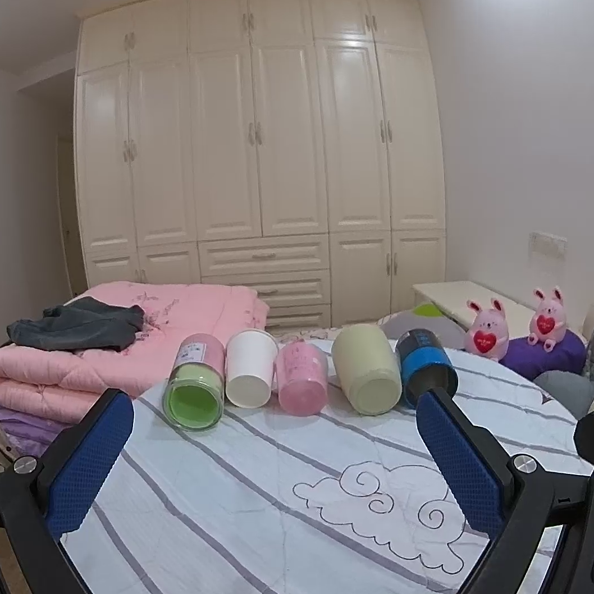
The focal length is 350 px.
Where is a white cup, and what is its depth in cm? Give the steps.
Pixel: (253, 348)
Opposite edges: (225, 364), (273, 372)
Size in pixels = sqrt((273 - 225)^2 + (372 - 364)^2) = 49 px
Real size ≈ 5.7 cm
Depth = focal length * real size / size in pixels = 350 * 5.7 / 49 = 40.7 cm
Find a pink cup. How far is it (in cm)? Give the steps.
Pixel: (300, 361)
Opposite edges: (302, 341), (302, 415)
Size in pixels = 415 - 341 = 74 px
Real size ≈ 8.7 cm
Depth = focal length * real size / size in pixels = 350 * 8.7 / 74 = 41.1 cm
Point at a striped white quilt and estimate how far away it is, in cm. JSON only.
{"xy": [269, 530], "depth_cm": 21.9}
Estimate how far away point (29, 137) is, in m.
2.530
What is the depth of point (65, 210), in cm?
321.8
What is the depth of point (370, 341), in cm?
40.0
